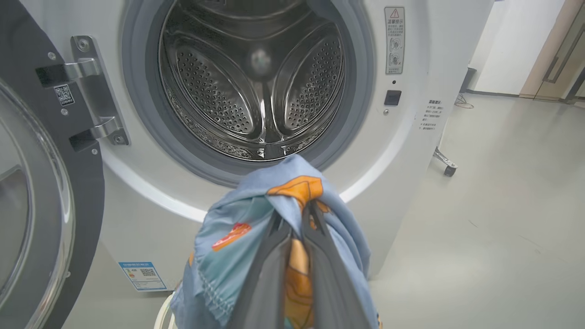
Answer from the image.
camera range to the clothes seen at (238, 238) ... 9.8 cm
camera range to the washing machine door seen at (88, 183) ... 25.9 cm
closer: the drum seen at (255, 92) or the grey seal seen at (151, 132) ... The grey seal
